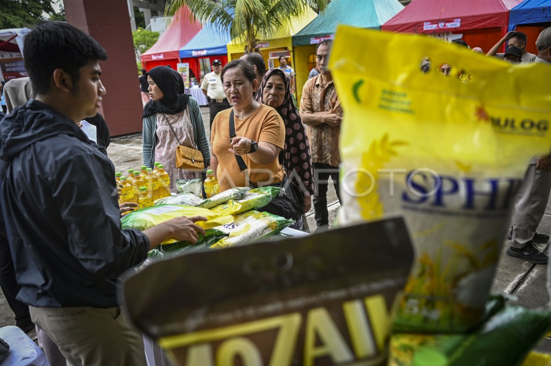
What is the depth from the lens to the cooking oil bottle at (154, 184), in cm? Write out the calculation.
Edge pixels: (150, 168), (155, 200)
Real size parallel to the image plane: about 21.9 cm
Apparent size = sqrt((155 - 150)^2 + (200 - 168)^2) = 32 px
Focal length: about 370 px
Depth = focal length * real size / apparent size = 370 * 21.9 / 32 = 253.2 cm
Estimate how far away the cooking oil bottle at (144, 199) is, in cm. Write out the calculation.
Edge pixels: (145, 186), (145, 207)
Real size parallel to the image plane: about 13.4 cm
Apparent size = 207 - 186 = 21 px
Depth = focal length * real size / apparent size = 370 * 13.4 / 21 = 236.1 cm
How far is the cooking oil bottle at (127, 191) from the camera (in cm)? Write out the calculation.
Edge pixels: (123, 176), (125, 202)
Real size parallel to the image plane: about 16.4 cm
Apparent size = sqrt((125 - 123)^2 + (202 - 176)^2) = 26 px
Depth = focal length * real size / apparent size = 370 * 16.4 / 26 = 233.4 cm
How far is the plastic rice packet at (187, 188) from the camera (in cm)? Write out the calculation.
Edge pixels: (176, 187), (202, 187)
Real size parallel to the image plane: about 17.3 cm
Apparent size = 202 - 176 = 26 px
Depth = focal length * real size / apparent size = 370 * 17.3 / 26 = 246.2 cm
